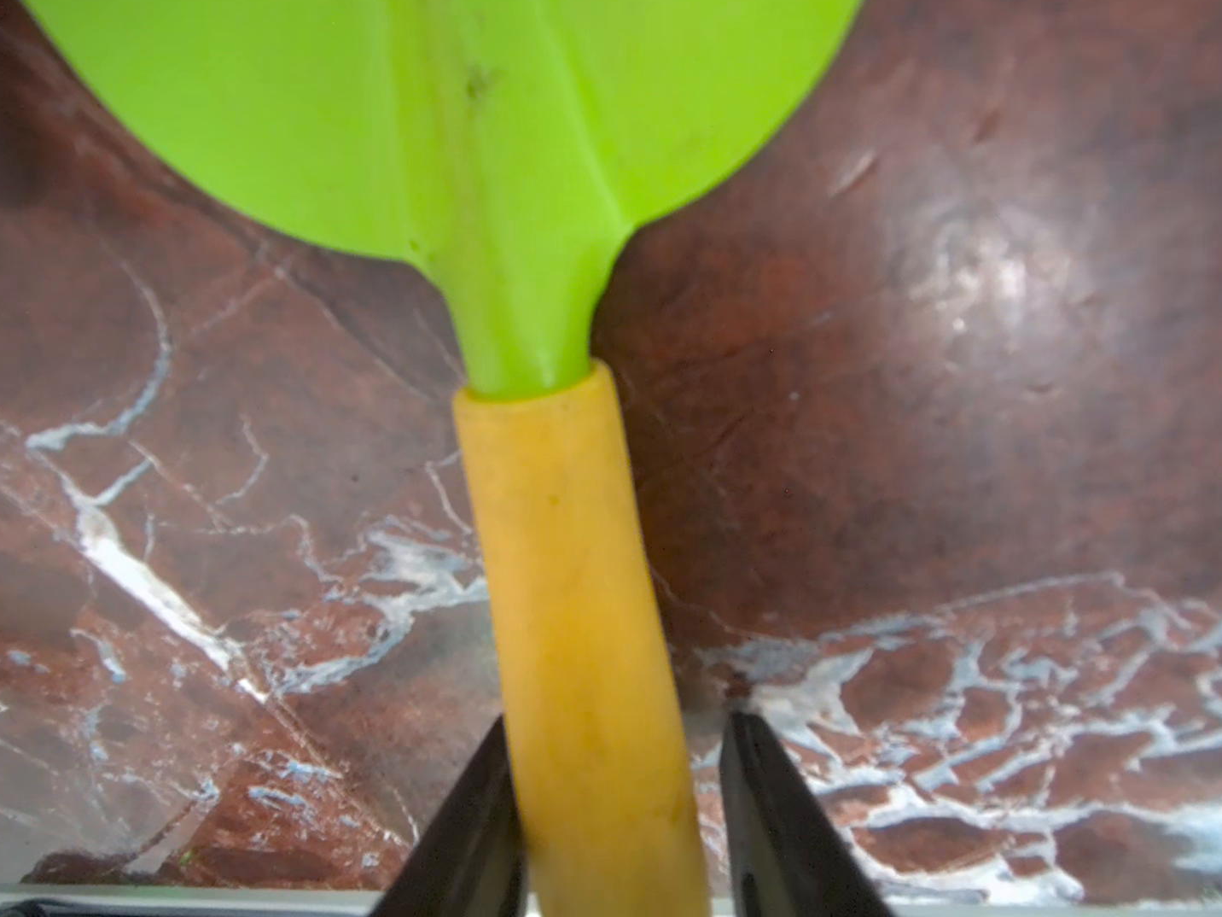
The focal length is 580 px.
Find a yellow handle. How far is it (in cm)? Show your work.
Position in the image: (590, 705)
Endpoints: (499, 663), (662, 637)
Size in the image = √((662 − 499)² + (663 − 637)²) = 165 px
Real size ≈ 1.9 cm
Distance = focal length × real size / size in the image = 580 × 1.9 / 165 = 6.7 cm
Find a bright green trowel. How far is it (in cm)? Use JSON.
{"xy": [454, 82], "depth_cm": 5.1}
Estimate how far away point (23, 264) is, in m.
0.07
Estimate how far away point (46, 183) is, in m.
0.07
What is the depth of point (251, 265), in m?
0.07
